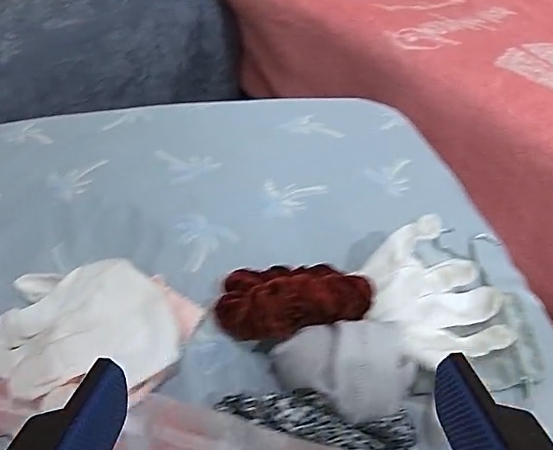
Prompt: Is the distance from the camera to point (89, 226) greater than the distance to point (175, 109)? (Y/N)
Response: N

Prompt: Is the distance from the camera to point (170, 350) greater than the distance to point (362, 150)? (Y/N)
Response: N

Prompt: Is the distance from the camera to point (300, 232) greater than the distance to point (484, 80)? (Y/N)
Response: N

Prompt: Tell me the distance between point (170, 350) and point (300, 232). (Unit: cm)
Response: 13.7 centimetres

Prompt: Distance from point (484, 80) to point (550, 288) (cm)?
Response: 22.4 centimetres

